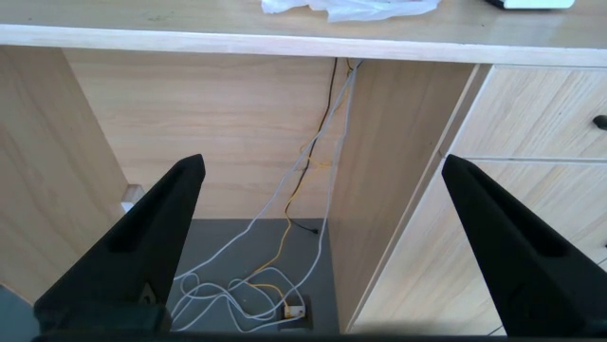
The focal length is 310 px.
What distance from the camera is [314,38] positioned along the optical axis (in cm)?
26.7

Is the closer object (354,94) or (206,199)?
(354,94)

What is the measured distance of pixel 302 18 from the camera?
0.964 ft

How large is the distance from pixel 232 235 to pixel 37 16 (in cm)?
100.7

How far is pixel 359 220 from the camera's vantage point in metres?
0.781

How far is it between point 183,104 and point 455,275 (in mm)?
804

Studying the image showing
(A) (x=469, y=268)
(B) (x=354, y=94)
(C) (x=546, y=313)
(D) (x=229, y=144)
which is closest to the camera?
(C) (x=546, y=313)

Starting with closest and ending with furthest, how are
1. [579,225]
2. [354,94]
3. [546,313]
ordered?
1. [546,313]
2. [579,225]
3. [354,94]

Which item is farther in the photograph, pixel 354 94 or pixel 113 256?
pixel 354 94

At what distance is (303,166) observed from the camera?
1.064 metres

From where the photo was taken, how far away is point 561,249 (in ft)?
0.276

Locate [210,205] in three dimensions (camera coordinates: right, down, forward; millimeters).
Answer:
(-359, 104, 1199)

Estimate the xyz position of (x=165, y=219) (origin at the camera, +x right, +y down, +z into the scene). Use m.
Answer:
(-0.041, 0.012, 0.093)

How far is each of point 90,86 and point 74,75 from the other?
0.042 meters

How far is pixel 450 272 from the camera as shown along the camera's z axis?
0.632 metres

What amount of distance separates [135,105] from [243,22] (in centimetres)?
72.9

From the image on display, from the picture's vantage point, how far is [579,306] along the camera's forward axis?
0.226 feet

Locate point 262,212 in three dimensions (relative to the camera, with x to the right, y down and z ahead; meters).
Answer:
(-0.165, 0.133, 1.234)

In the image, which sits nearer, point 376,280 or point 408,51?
point 408,51

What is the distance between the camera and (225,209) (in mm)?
1216

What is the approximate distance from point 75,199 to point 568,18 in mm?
1048

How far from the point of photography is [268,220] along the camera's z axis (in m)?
1.255

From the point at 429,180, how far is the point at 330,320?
2.533 ft
